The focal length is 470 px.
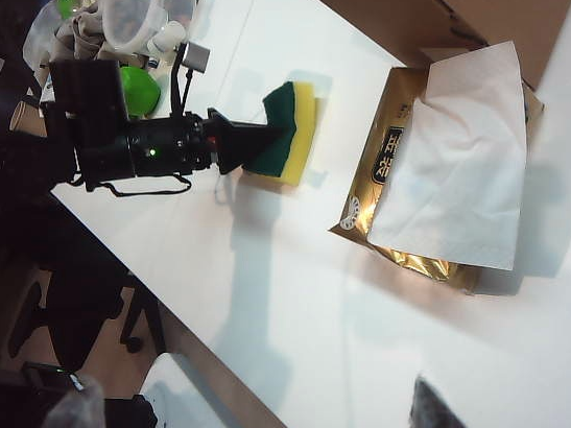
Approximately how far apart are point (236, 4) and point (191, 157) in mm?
336

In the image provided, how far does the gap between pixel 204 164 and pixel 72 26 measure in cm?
55.0

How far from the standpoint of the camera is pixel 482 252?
0.898ft

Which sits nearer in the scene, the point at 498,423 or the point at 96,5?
the point at 498,423

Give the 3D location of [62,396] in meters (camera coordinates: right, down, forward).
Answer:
(-0.217, 0.177, 0.479)

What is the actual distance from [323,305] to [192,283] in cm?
22.3

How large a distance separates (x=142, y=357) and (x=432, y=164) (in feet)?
7.20

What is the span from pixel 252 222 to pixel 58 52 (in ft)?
2.01

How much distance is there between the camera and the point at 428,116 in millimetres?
299

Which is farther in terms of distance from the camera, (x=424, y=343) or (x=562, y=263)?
(x=424, y=343)

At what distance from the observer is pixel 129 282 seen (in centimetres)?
198.4

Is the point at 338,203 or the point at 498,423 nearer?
the point at 498,423

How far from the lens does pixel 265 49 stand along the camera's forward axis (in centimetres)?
59.7

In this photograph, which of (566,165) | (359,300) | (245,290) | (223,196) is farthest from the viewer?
(223,196)

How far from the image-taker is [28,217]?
1755mm

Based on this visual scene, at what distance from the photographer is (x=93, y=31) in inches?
32.89

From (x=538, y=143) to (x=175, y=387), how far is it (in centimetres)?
45.4

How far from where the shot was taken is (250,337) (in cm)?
47.6

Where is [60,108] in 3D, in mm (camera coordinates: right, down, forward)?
(-200, -94, 431)

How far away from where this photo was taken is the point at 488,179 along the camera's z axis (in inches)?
10.64

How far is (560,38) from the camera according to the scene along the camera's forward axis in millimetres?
312

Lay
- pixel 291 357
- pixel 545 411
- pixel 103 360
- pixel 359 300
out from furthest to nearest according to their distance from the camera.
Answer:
pixel 103 360 > pixel 291 357 > pixel 359 300 > pixel 545 411

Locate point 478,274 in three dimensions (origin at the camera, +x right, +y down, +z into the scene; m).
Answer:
(0.127, 0.039, 0.310)
